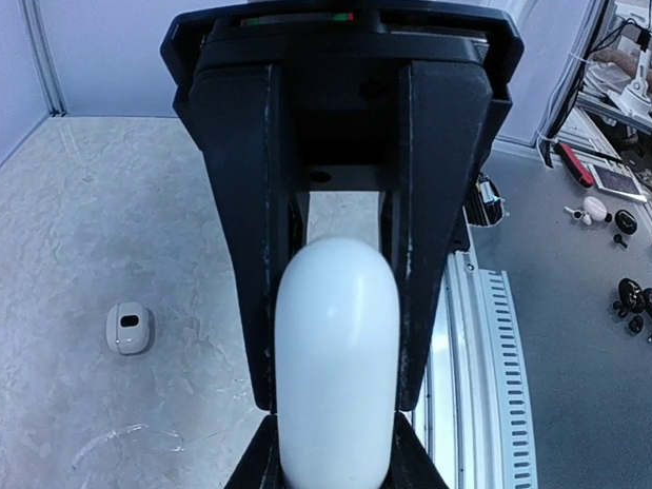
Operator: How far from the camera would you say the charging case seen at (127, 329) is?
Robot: around 0.316 meters
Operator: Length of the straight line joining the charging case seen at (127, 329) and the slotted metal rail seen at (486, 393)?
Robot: around 0.354 meters
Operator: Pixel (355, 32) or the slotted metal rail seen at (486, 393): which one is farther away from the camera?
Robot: the slotted metal rail seen at (486, 393)
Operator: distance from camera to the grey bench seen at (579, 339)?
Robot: around 0.369 meters
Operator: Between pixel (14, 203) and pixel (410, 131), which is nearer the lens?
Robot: pixel (410, 131)
